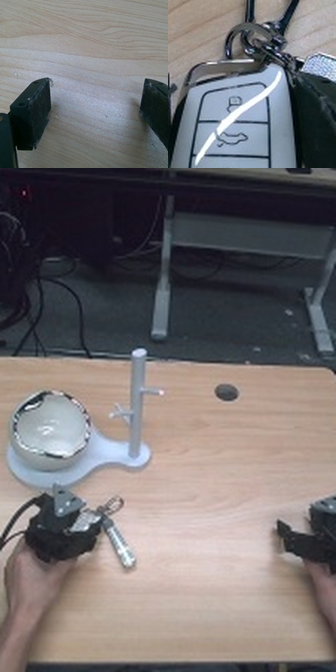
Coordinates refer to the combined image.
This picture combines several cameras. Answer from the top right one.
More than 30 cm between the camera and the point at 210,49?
no
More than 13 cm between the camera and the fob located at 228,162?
no
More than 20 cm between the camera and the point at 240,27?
no
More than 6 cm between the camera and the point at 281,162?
yes
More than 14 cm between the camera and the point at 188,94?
no
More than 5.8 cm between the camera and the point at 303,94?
yes
